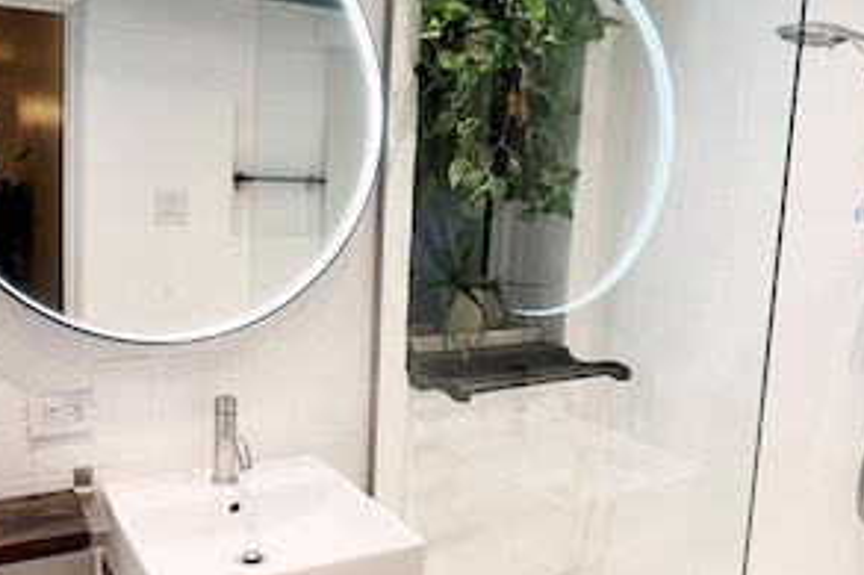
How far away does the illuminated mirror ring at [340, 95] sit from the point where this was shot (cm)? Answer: around 134.2 cm
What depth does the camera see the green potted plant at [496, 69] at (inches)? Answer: around 53.1 in
